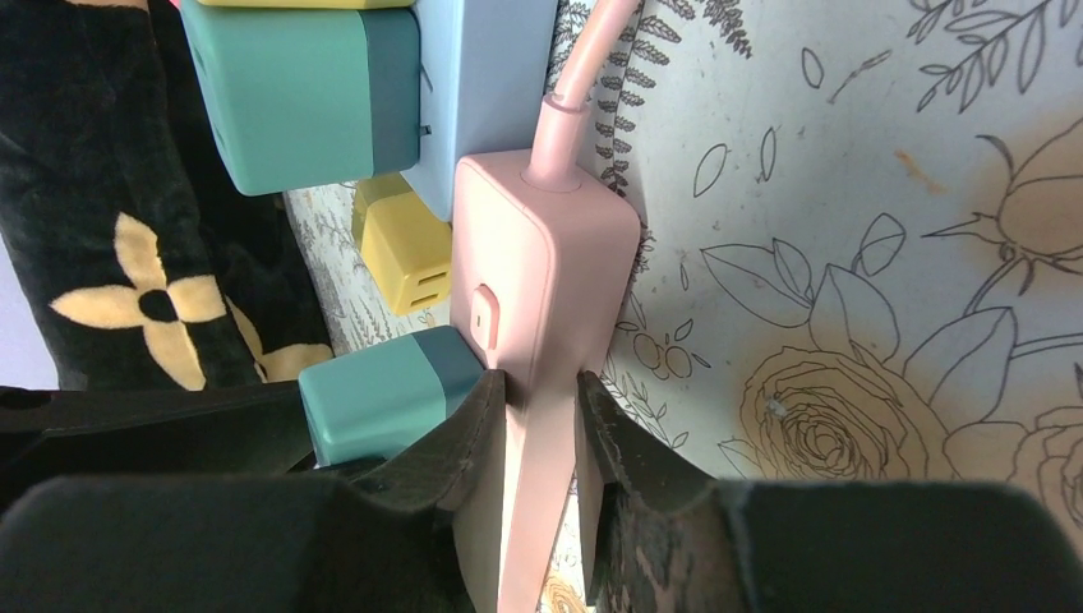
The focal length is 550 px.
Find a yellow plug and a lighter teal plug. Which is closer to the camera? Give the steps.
Yellow plug: pixel (404, 235), depth ≈ 20.1 cm
Lighter teal plug: pixel (385, 392), depth ≈ 14.2 cm
Compare the depths: 14.2 < 20.1
Answer: lighter teal plug
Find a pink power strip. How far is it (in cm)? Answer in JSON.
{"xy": [547, 229], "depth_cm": 11.2}
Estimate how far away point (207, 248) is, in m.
0.43
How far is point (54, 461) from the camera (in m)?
0.13
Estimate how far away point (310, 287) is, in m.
0.49
